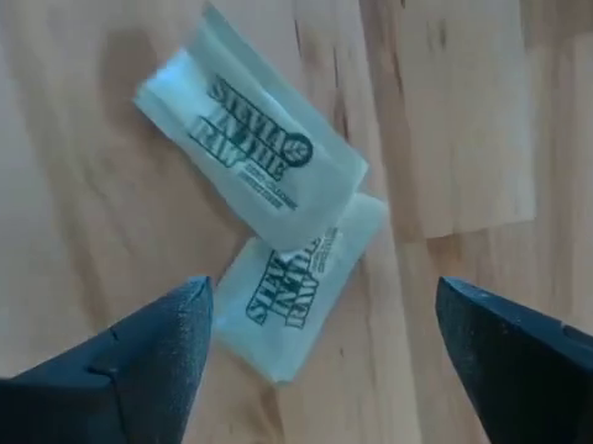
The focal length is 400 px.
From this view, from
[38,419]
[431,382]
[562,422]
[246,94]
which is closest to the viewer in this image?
[38,419]

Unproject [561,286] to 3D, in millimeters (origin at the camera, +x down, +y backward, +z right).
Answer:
(21, -128, 84)

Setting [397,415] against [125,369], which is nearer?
[125,369]

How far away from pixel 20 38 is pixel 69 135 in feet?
0.094

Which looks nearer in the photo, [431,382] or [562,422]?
[562,422]

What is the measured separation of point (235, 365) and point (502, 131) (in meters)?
0.109

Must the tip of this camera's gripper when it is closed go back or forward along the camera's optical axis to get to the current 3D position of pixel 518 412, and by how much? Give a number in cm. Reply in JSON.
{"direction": "back", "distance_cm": 3.4}

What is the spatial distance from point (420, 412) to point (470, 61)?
0.367ft

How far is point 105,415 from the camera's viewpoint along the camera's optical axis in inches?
2.21

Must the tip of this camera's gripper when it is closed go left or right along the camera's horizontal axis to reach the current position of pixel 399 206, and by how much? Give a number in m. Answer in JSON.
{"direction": "right", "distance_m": 0.023}

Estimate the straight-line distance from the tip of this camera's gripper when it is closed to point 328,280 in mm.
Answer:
14

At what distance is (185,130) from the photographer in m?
0.112

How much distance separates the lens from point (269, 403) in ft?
0.429

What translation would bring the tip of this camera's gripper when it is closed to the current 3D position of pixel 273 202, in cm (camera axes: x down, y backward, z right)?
(-2.4, -0.7, -1.5)

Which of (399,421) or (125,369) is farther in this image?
(399,421)

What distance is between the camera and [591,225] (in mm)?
125

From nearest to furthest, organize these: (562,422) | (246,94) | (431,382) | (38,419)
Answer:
(38,419) < (562,422) < (246,94) < (431,382)

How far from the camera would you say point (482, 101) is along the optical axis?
11.7 cm

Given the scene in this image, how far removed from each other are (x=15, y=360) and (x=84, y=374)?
9.1 centimetres

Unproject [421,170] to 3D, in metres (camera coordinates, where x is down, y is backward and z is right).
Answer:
(-0.015, -0.120, 0.037)

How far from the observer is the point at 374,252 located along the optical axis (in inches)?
4.87

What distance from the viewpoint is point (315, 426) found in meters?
0.133

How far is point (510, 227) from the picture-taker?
124mm

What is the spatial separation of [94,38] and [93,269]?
67 mm

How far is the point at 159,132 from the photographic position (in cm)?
11.5

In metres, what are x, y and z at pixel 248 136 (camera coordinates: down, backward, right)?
(-0.024, -0.113, -0.013)

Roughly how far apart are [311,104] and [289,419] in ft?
0.332
